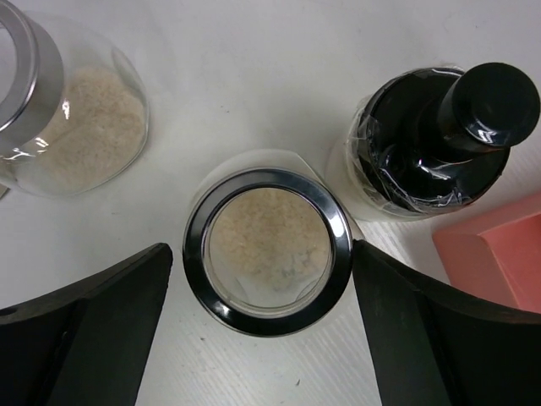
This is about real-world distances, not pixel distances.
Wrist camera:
Estimate the distance that separates point (284, 332) and point (199, 167). -> 0.145 metres
does point (292, 237) exceed 0.11 metres in distance from the camera -> Yes
distance point (125, 378) and point (413, 65) -> 0.247 metres
Nearer to camera: point (284, 332), or point (413, 65)? -> Point (284, 332)
If I'm looking through this camera, how far away is point (125, 378)? -> 0.104 metres
How far is point (199, 167) from where the picture was taken? -> 0.238 metres
